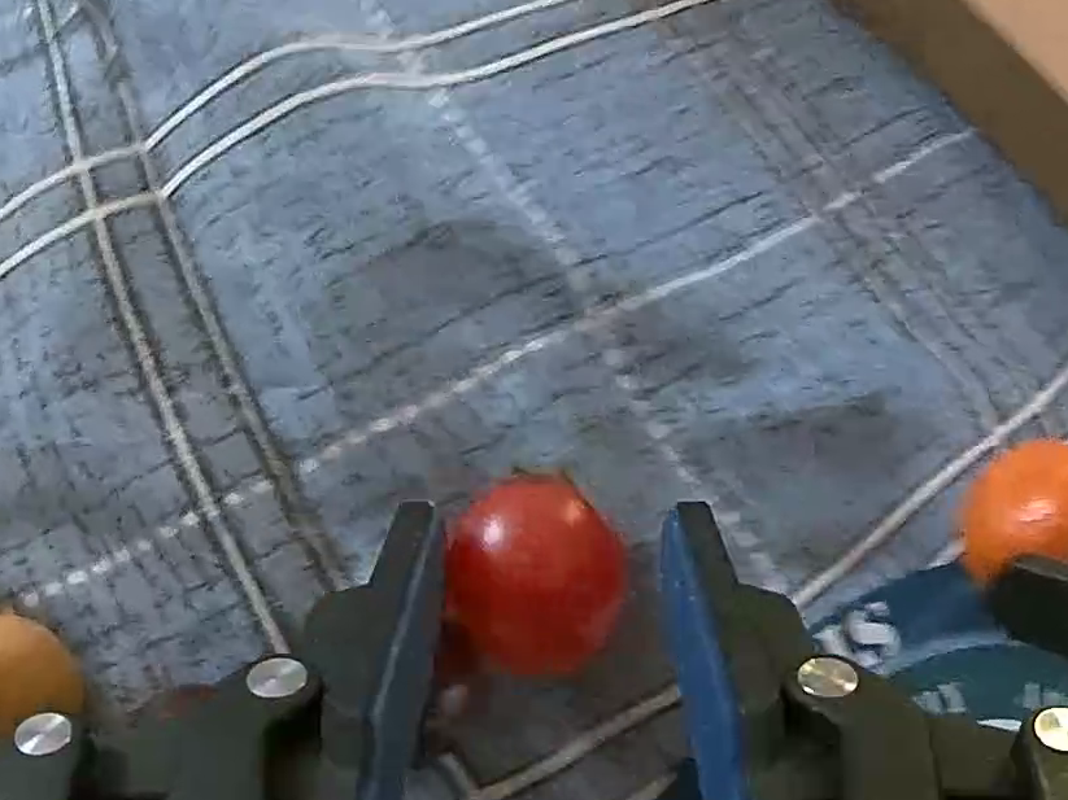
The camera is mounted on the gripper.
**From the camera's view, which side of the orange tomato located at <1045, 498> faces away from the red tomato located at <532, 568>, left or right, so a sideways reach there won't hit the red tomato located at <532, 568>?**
right

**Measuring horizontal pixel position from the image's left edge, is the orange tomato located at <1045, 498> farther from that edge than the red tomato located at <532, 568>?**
yes

